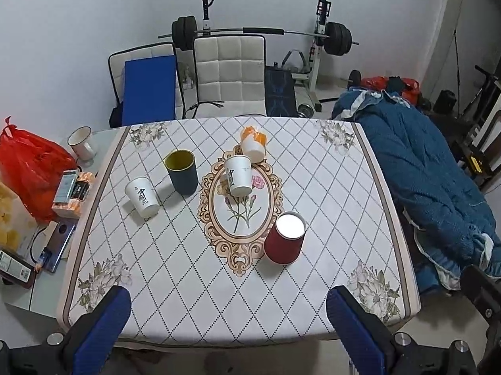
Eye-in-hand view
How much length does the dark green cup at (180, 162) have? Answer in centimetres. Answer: 11.3 cm
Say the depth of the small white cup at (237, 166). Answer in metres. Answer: 0.576 m
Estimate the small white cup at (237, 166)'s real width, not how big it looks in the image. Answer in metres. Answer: 0.061 m
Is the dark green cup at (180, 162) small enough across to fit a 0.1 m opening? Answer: Yep
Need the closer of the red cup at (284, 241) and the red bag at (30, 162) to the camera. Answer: The red cup
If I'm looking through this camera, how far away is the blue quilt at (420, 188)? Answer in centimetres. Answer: 98.7 cm
